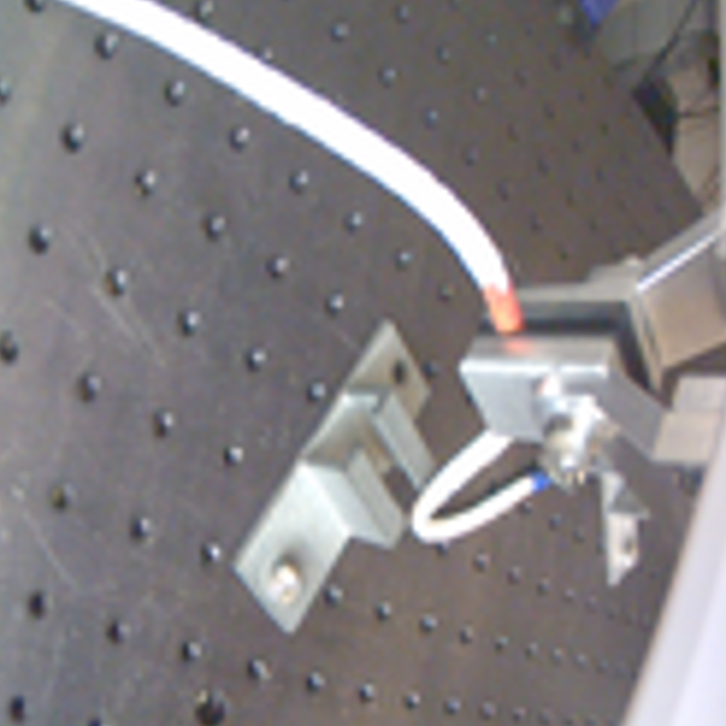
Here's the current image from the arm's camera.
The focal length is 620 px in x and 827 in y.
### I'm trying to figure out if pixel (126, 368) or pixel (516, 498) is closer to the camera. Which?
Pixel (126, 368).

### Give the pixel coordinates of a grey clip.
(345, 475)

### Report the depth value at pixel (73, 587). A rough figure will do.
16 centimeters.

